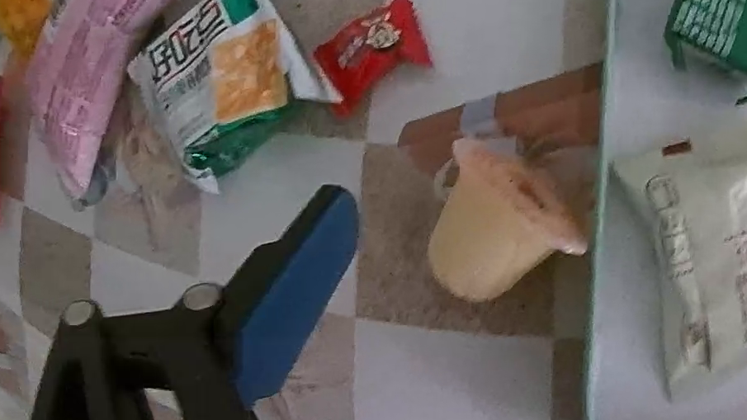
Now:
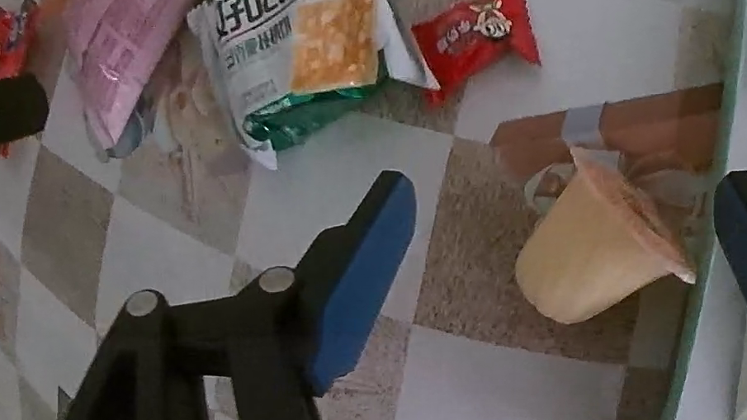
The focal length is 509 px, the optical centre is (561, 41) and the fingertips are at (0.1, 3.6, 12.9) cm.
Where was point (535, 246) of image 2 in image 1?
[440, 235]
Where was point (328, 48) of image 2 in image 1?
[244, 79]
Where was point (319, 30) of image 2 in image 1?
[235, 64]
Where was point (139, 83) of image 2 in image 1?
[96, 135]
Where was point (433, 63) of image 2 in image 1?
[336, 79]
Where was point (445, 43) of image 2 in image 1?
[344, 59]
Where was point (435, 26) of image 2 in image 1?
[335, 45]
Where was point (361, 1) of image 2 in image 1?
[265, 32]
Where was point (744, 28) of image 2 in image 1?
[612, 7]
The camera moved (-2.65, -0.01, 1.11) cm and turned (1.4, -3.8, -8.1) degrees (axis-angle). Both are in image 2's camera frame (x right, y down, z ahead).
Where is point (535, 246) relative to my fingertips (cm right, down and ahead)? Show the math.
Same point in image 1: (440, 235)
Lens distortion: too large to triangulate
Estimated depth ≈ 12.3 cm
Right of the camera ≈ -0.7 cm
Down from the camera ≈ 5.3 cm
Offset = (right, down, depth) - fingertips = (-0.7, 5.3, 12.3) - (0.1, 3.6, 12.9) = (-0.8, 1.7, -0.6) cm
Is that point where the fingertips would close? maybe
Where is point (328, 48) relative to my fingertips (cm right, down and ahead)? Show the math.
Same point in image 1: (244, 79)
Lens distortion: too large to triangulate
Estimated depth ≈ 13.7 cm
Right of the camera ≈ -6.8 cm
Down from the camera ≈ 0.2 cm
Offset = (right, down, depth) - fingertips = (-6.8, 0.2, 13.7) - (0.1, 3.6, 12.9) = (-6.9, -3.4, 0.8) cm
Is that point where the fingertips would close? no
